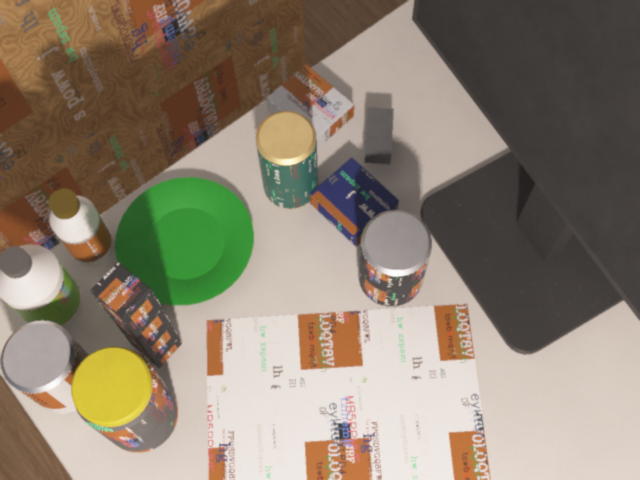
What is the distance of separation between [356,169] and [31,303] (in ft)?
1.29

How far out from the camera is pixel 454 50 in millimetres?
927

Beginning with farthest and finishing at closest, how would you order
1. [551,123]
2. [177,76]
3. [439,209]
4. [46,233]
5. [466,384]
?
[46,233] > [177,76] > [439,209] > [466,384] > [551,123]

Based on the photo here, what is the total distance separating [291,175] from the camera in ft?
3.17

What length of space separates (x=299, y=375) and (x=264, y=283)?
0.12 metres

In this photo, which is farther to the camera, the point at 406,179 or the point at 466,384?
the point at 406,179

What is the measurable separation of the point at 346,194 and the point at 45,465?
1.05m

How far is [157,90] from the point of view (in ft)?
5.14

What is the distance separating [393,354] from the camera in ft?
3.22

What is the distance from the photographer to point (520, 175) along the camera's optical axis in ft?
3.46

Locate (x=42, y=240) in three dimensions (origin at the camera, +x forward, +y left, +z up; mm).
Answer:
(1690, 531, -1)

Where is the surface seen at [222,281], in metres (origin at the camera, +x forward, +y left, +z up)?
(1.005, 0.111, -0.047)

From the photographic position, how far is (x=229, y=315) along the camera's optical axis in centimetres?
100.3

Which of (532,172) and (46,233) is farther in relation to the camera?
(46,233)

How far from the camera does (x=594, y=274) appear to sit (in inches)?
39.57

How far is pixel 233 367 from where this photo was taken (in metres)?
0.98

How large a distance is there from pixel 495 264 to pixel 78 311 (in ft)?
1.56
